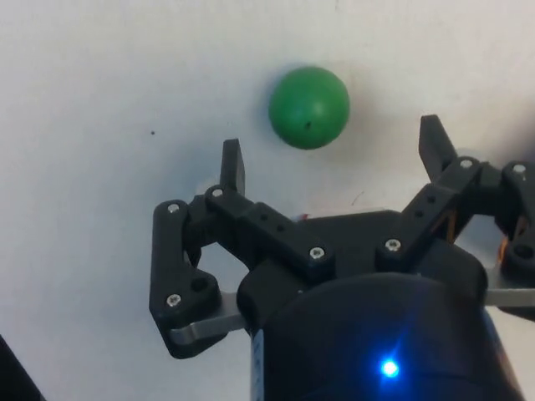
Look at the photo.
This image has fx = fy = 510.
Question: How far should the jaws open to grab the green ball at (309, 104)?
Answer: 4.0 centimetres

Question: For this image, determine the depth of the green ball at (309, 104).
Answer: 25.5 centimetres

